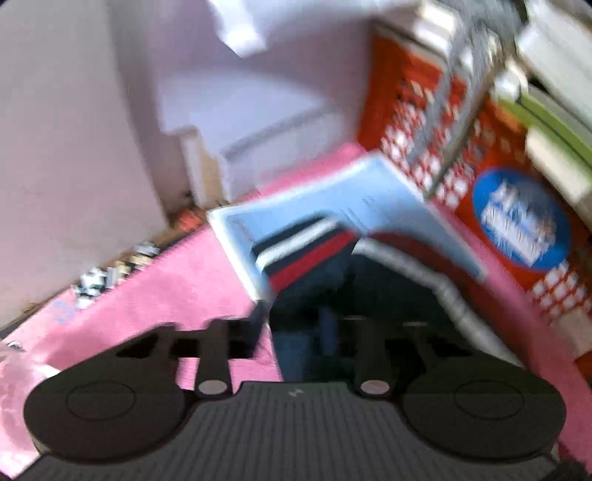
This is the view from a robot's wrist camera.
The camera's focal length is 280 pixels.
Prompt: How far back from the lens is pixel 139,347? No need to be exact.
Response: The estimated depth of pixel 139,347 from the camera is 0.08 m.

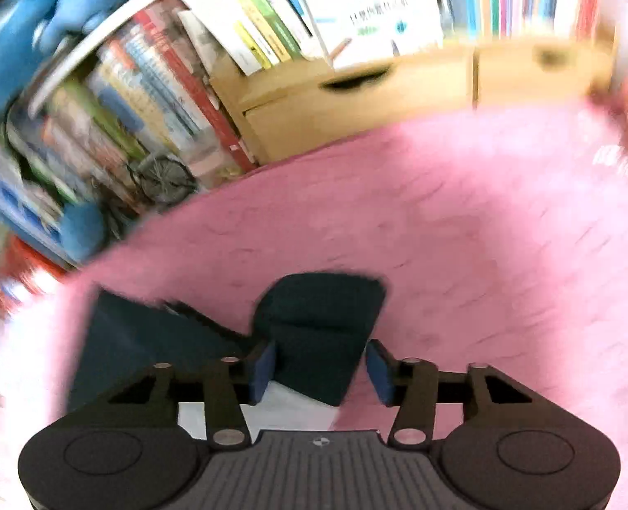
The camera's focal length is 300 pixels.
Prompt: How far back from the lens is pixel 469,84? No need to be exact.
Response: The estimated depth of pixel 469,84 from the camera is 0.28 m.

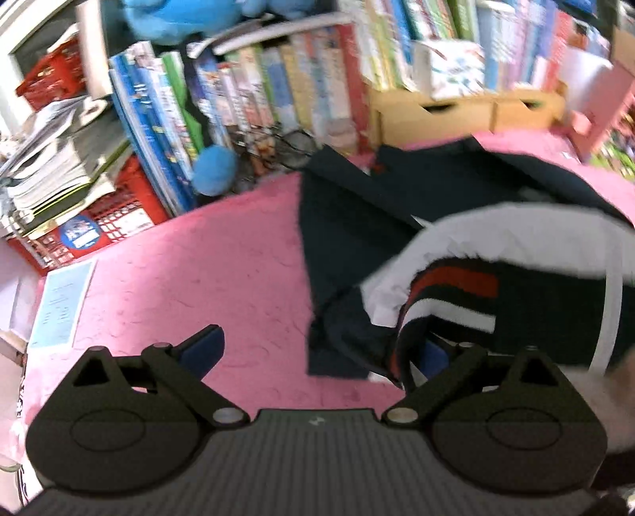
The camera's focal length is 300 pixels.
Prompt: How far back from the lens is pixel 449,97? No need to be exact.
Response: The estimated depth of pixel 449,97 from the camera is 0.39 m.

